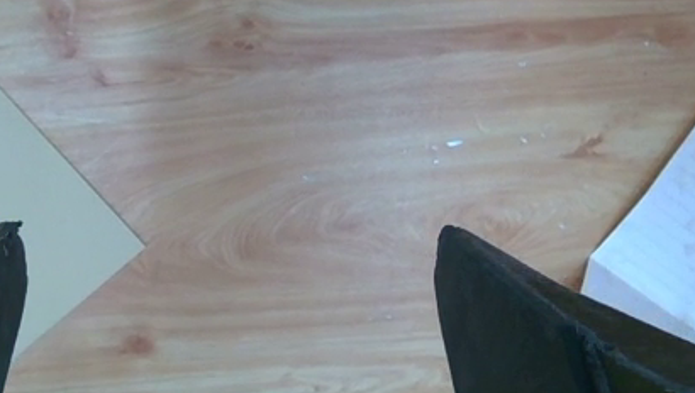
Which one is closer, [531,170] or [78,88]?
[78,88]

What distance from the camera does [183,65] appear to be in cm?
35.6

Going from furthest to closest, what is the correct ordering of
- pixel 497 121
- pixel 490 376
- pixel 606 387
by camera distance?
pixel 497 121 > pixel 490 376 > pixel 606 387

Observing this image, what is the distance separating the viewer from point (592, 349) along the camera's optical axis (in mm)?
93

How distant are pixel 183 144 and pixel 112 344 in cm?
11.4

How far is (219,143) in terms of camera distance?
369 mm

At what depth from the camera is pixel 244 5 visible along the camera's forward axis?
357mm

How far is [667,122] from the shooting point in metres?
0.425

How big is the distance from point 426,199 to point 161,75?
0.154m

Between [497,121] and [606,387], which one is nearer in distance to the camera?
[606,387]

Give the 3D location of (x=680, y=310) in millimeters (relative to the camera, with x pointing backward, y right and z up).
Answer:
(-454, 187, -64)

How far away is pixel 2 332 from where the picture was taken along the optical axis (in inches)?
4.98

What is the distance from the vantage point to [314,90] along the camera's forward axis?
0.375 metres

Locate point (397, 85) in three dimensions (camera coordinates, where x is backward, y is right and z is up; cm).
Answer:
(-38.5, 2.4, 5.8)

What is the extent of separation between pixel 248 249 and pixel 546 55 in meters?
0.187

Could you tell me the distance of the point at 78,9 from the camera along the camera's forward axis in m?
0.338

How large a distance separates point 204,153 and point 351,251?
95 millimetres

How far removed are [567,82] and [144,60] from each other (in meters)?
0.222

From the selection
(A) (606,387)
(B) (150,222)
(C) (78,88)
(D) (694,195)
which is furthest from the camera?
(D) (694,195)

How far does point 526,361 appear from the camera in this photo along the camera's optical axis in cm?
11.0

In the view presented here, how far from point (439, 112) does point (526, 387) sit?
0.962 ft

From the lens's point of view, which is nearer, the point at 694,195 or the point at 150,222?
the point at 150,222

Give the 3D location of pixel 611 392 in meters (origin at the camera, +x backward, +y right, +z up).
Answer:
(-0.087, 0.028, -0.021)
